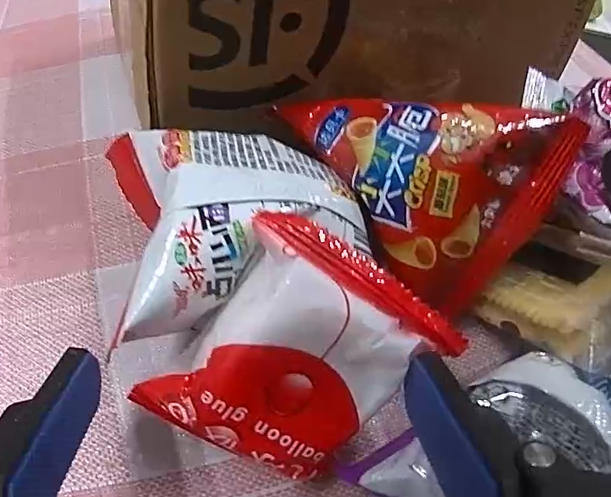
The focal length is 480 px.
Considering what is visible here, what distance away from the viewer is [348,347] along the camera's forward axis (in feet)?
0.37

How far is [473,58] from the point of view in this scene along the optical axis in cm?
17.8

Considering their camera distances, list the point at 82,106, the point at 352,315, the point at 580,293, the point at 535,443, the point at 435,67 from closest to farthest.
the point at 535,443 → the point at 352,315 → the point at 580,293 → the point at 435,67 → the point at 82,106

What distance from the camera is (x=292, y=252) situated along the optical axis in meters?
0.11

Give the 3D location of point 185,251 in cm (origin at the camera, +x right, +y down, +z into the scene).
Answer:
(-3.0, 0.1, 11.6)

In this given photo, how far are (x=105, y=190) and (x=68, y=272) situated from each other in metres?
0.04

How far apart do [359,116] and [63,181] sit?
12.9 centimetres

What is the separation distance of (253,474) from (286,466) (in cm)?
1.5

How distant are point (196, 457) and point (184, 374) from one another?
34 millimetres

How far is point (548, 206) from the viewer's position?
130mm

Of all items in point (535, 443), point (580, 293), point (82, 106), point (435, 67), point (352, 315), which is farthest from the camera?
point (82, 106)

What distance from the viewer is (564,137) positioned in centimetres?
12.0

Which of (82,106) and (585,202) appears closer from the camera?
(585,202)

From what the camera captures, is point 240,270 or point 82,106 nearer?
point 240,270

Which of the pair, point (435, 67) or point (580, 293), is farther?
point (435, 67)

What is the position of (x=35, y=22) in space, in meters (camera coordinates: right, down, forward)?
(-0.187, -0.160, 0.271)

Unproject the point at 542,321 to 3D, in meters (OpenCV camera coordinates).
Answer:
(0.073, 0.023, 0.132)

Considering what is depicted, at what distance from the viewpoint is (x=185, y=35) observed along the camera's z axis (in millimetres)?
130

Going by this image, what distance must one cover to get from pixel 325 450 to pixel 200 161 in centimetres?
8.7

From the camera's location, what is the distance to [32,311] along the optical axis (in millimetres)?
148

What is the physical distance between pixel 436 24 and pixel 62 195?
0.16 meters

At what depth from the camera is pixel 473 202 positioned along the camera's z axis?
0.13m

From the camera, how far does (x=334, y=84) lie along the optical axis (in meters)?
0.17
